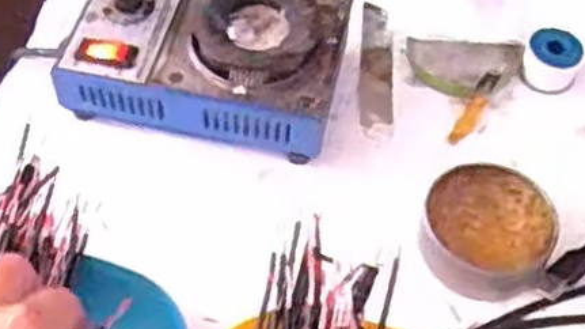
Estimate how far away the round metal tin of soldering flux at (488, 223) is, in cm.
46.4
